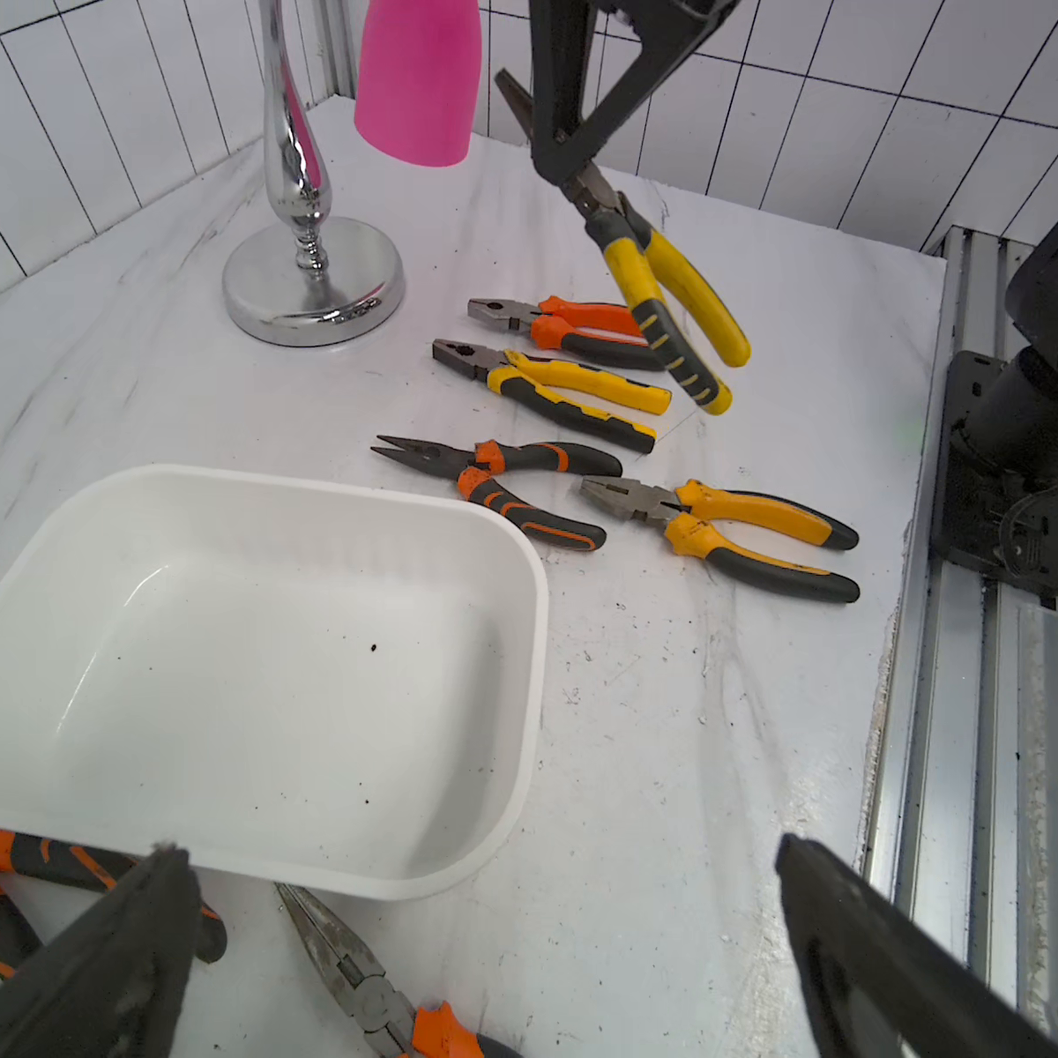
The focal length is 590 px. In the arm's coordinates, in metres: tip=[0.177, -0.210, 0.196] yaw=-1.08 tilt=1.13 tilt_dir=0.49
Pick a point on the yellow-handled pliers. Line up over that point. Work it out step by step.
Yellow-handled pliers: pixel (644, 262)
Where the gripper would land: (467, 960)
Error right in the picture ≈ 0.066 m
Error up in the picture ≈ 0.195 m
Picture right, in the arm's axes = (cos(yaw), sin(yaw)) = (cos(-1.08), sin(-1.08)) = (0.471, -0.882)
Picture up, in the arm's axes = (-sin(yaw), cos(yaw)) = (0.882, 0.471)
Move = error right × picture right + error up × picture up = 0.066 × (0.471, -0.882) + 0.195 × (0.882, 0.471) = (0.203, 0.034) m
Target = tip + move = (0.177, -0.210) + (0.203, 0.034) = (0.380, -0.176) m
Distance to move = √(0.203² + 0.034²) = 0.206 m
Already lined up (within 0.02 m)? 0.206 ≥ 0.02, so no
